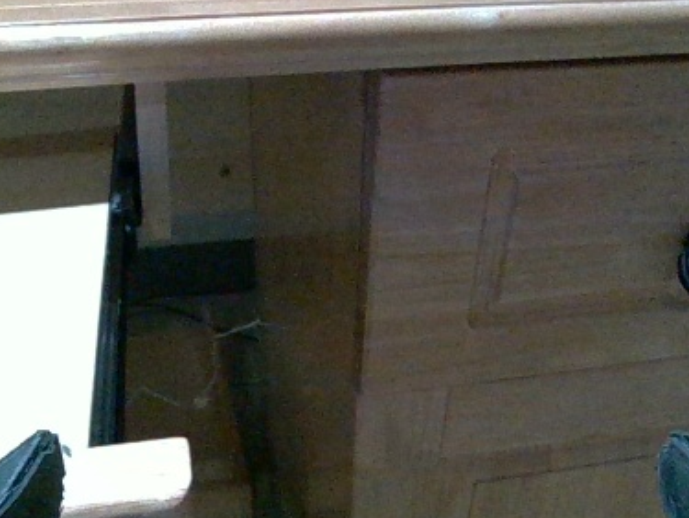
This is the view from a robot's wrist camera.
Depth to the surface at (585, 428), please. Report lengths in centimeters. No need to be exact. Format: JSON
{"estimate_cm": 50}

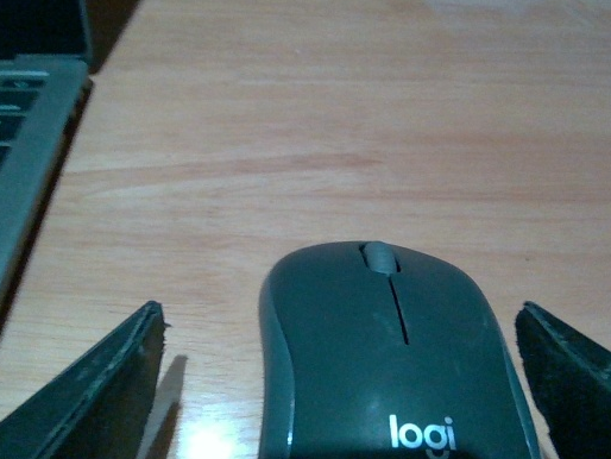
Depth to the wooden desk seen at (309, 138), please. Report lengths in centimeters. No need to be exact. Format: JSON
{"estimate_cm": 21}

